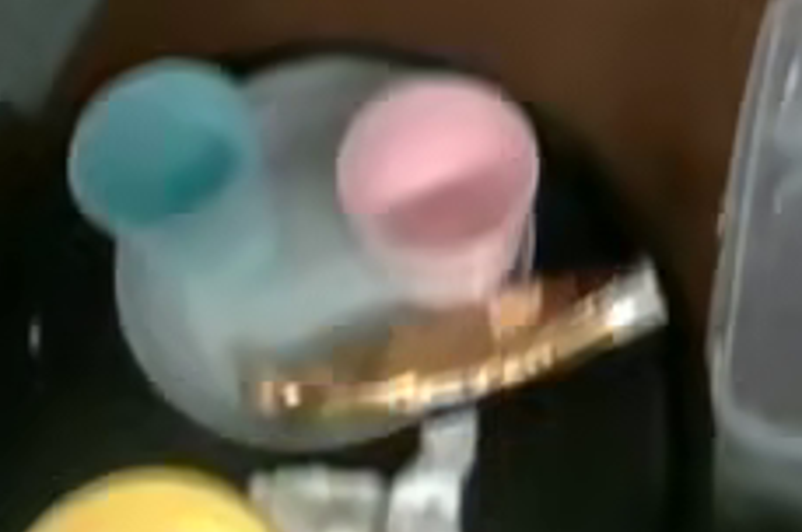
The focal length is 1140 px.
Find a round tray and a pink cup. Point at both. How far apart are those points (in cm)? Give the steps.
Round tray: at (12, 404), depth ≈ 50.6 cm
Pink cup: at (439, 148), depth ≈ 46.2 cm
Gap in the image plane ≈ 21.9 cm
Depth gap = 50.6 − 46.2 = 4.4 cm
Total distance = √(gap in the image plane² + depth gap²) = √(21.9² + 4.4²) = 22.3 cm
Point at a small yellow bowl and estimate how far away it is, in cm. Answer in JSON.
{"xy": [152, 509], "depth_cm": 43.6}
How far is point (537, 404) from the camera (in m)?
0.469
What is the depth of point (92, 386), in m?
0.504
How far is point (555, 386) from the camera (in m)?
0.471
